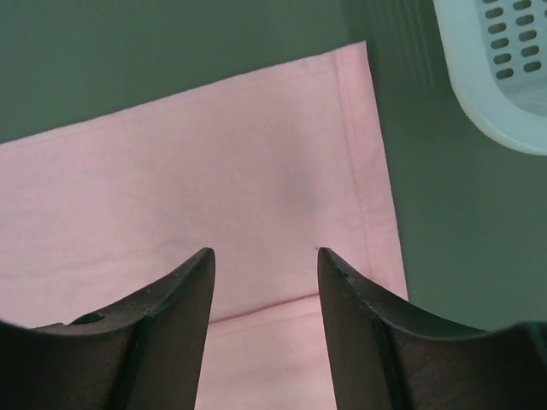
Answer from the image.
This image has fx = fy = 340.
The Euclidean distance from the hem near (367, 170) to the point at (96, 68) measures 22.5 centimeters.
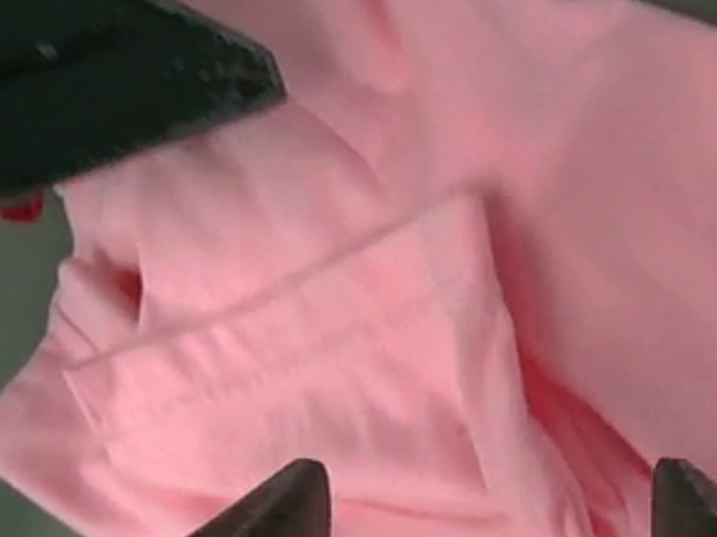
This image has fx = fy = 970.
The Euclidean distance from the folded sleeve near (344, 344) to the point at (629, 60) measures 9.5 centimeters.
